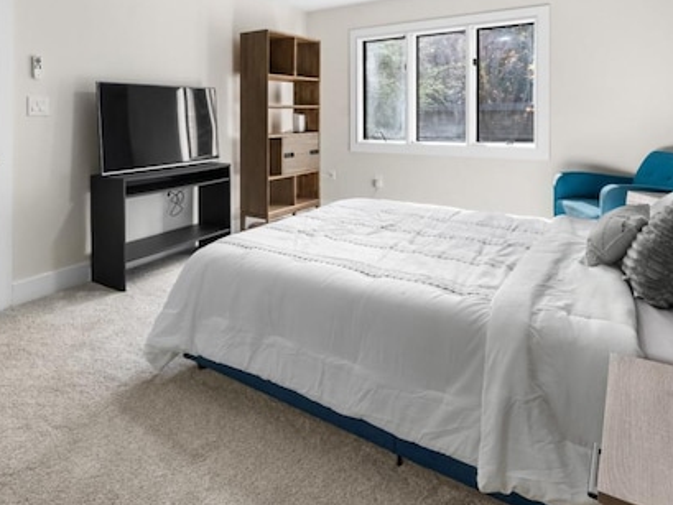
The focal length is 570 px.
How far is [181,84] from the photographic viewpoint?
4607 mm

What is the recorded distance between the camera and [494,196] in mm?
5289

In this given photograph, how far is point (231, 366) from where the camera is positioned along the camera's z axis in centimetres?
229

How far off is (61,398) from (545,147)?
13.9 ft

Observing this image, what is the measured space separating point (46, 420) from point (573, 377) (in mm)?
1888

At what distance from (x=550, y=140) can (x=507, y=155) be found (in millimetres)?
373

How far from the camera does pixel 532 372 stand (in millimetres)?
1594

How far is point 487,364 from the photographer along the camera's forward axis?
166cm

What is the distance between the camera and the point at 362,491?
72.0 inches

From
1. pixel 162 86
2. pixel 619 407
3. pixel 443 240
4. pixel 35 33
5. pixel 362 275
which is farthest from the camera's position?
pixel 162 86

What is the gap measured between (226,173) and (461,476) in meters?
3.49

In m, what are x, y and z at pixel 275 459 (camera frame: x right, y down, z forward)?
(-0.21, 0.72, 1.97)

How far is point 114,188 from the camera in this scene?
3719 millimetres

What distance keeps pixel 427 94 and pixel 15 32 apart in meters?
3.68

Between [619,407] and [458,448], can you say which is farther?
[458,448]

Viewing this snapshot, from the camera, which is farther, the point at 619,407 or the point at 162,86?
the point at 162,86

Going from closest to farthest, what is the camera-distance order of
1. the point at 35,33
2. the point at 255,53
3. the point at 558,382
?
the point at 558,382
the point at 35,33
the point at 255,53

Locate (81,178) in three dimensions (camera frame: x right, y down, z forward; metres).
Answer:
(-1.80, -0.52, 3.87)

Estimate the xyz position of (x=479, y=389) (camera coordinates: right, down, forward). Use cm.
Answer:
(41, 40, 170)

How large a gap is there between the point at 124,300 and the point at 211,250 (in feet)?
4.83

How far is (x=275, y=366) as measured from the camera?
2136 mm

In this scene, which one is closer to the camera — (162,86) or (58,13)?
(58,13)

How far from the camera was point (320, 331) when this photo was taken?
2.03 meters
